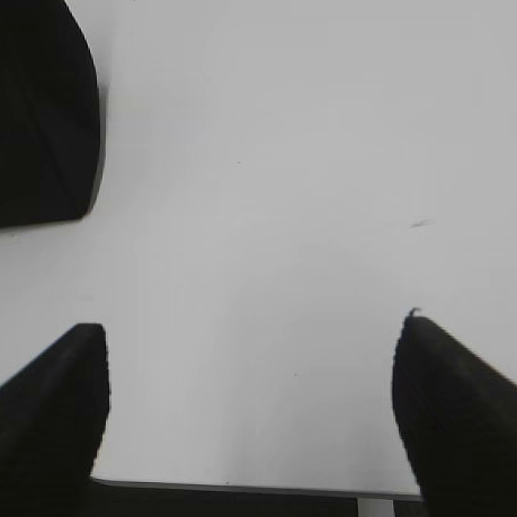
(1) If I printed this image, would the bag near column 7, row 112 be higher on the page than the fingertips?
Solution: yes
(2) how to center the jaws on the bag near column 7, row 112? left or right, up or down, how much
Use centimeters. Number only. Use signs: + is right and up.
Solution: -14.3, 1.0
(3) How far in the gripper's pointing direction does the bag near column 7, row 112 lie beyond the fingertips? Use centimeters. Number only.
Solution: 24.4
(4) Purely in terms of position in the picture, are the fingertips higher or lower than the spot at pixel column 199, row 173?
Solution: lower
